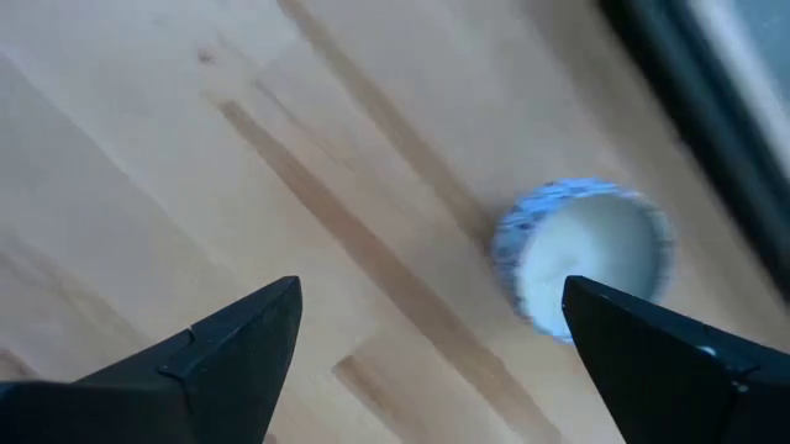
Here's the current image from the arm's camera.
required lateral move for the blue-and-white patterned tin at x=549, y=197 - right
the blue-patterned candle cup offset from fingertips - 2.2 inches to the right, 0.1 inches up and 1.6 inches forward
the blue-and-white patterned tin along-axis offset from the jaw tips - 1.7 inches
